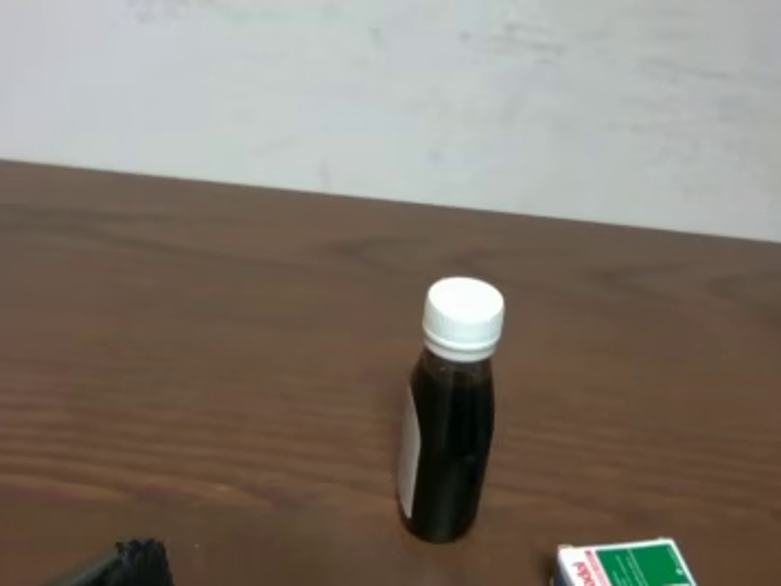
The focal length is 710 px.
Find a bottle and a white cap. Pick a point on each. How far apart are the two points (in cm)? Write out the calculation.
Bottle: at (449, 418), depth: about 27.7 cm
White cap: at (462, 318), depth: about 25.9 cm
Difference across the image: about 4.0 cm
Depth difference = 27.7 - 25.9 = 1.8 cm
Distance = sqrt(difference across the image^2 + depth difference^2) = sqrt(4.0^2 + 1.8^2) = 4.4 cm
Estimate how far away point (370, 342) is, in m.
0.43
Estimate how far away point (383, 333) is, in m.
0.44
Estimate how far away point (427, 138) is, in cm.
58.9
